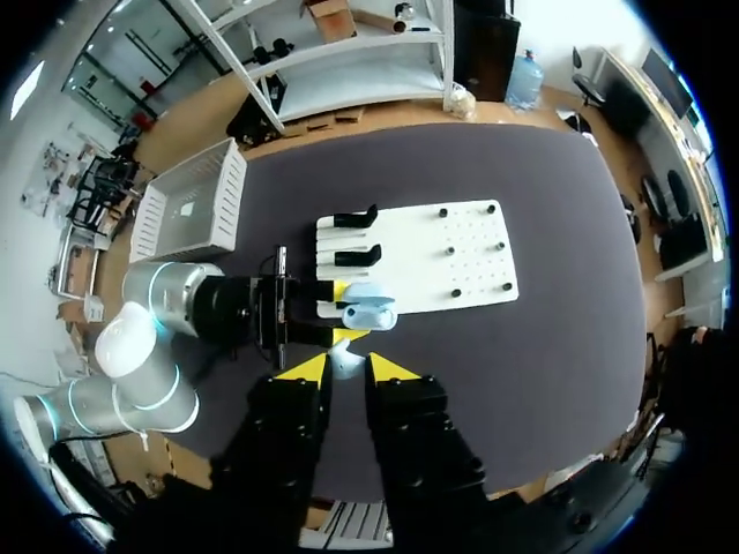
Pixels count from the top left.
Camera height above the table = 35 cm
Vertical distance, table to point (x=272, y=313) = 13 cm
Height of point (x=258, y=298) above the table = 13 cm
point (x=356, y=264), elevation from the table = 2 cm
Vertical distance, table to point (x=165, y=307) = 17 cm
